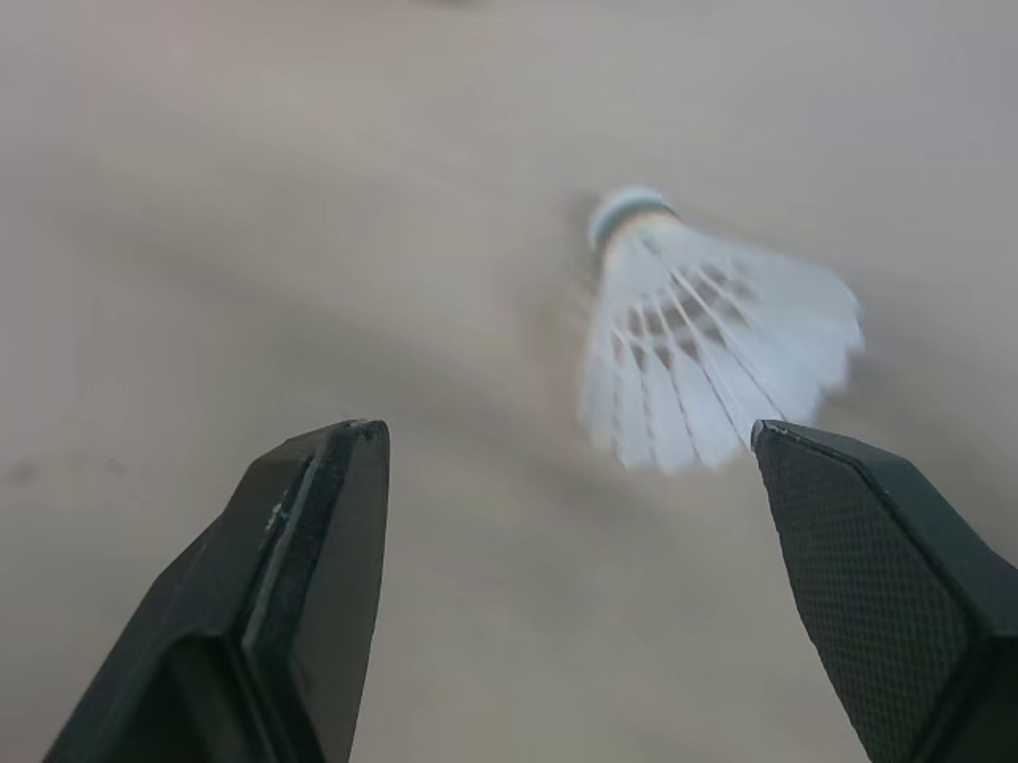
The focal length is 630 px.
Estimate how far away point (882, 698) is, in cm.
6.6
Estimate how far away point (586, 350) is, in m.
0.166
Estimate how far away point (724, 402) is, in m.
0.154
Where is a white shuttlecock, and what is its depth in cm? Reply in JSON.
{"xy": [719, 334], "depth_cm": 16.1}
